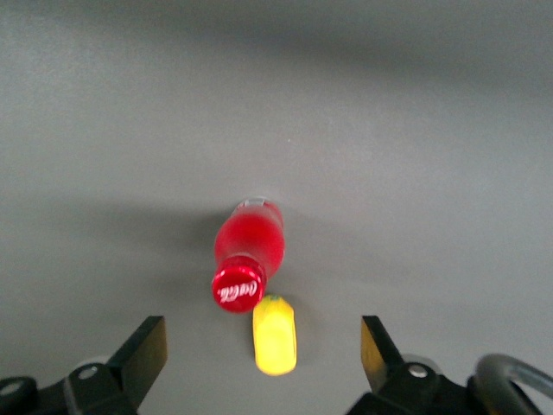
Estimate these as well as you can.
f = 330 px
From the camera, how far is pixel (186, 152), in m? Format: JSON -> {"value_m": 0.33}
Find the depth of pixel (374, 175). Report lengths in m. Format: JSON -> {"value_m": 0.34}
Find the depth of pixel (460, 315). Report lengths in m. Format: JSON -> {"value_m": 0.37}
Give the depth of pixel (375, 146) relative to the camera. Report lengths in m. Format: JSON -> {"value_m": 0.34}
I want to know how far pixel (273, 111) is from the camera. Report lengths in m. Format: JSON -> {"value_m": 0.33}
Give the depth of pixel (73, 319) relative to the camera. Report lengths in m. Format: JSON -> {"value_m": 0.36}
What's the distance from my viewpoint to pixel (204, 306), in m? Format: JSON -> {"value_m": 0.36}
